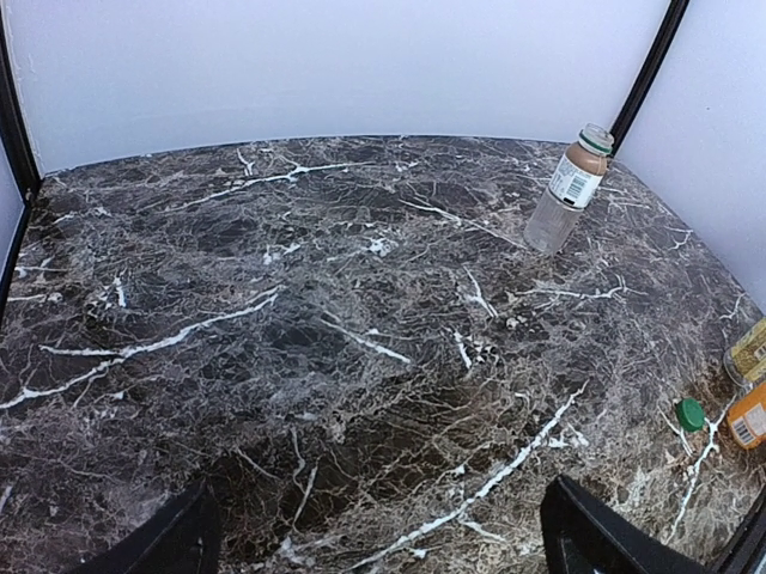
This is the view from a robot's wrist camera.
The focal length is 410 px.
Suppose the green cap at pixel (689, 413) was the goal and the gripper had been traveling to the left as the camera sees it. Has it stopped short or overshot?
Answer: overshot
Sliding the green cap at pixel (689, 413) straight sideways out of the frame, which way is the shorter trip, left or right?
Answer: right
